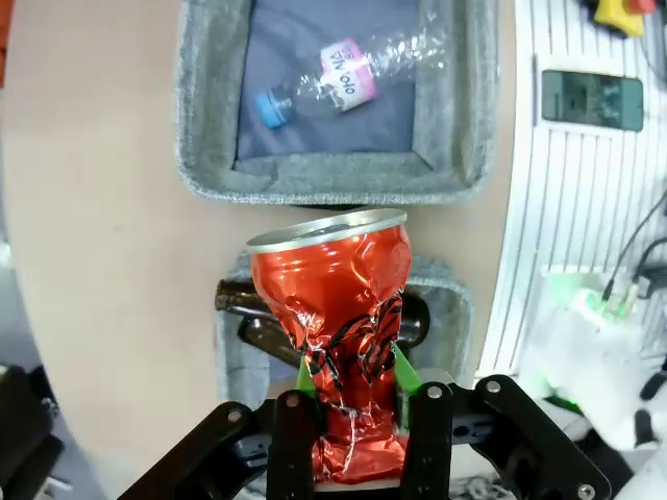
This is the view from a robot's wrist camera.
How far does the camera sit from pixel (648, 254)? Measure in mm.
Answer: Around 495 mm
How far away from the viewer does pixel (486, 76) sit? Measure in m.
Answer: Around 0.243 m
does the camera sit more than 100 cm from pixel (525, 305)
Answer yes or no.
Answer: No
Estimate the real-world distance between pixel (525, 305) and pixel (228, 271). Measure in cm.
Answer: Around 43.9 cm
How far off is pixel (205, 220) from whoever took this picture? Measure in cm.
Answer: Around 35.9 cm
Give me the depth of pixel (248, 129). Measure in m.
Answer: Around 0.325 m
